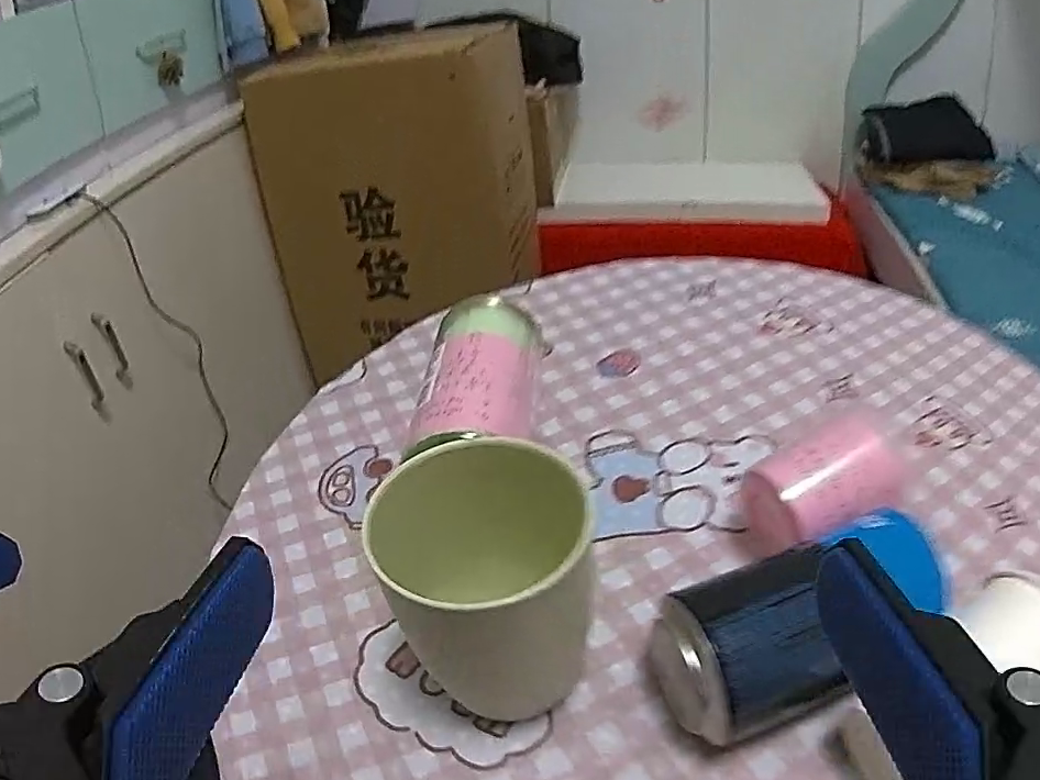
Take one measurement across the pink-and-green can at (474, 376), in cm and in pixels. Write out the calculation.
Actual size ~ 5.8 cm
Endpoints: (428, 370), (534, 384)
Size in the image = sqrt((534 - 428)**2 + (384 - 370)**2) = 107 px
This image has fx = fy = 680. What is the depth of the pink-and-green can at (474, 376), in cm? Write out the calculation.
Depth = focal length * actual size / size in the image = 680 * 5.8 / 107 = 36.9 cm
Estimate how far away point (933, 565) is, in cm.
22.9
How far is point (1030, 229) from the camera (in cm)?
121.2
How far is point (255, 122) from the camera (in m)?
1.068
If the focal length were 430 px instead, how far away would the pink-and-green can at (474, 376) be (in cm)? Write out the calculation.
Depth = focal length * actual size / size in the image = 430 * 5.8 / 107 = 23.3 cm
